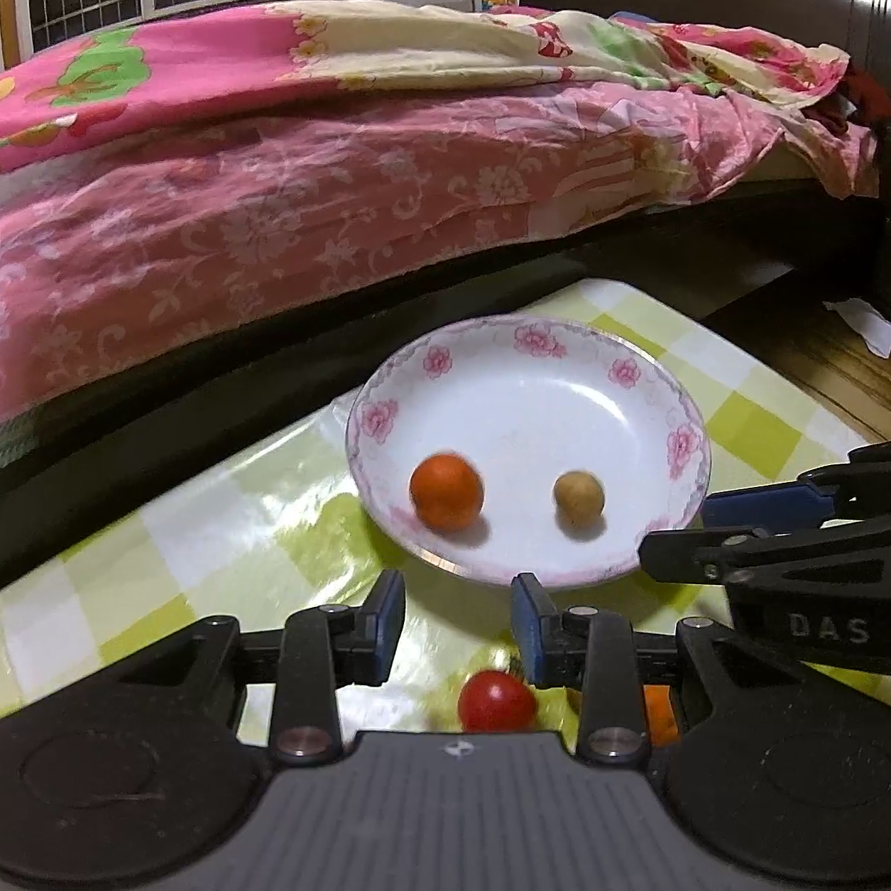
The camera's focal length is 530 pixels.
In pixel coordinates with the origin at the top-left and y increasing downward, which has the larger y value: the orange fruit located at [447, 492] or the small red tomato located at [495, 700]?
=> the small red tomato
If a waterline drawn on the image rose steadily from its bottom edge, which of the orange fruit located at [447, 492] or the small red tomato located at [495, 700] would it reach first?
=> the small red tomato
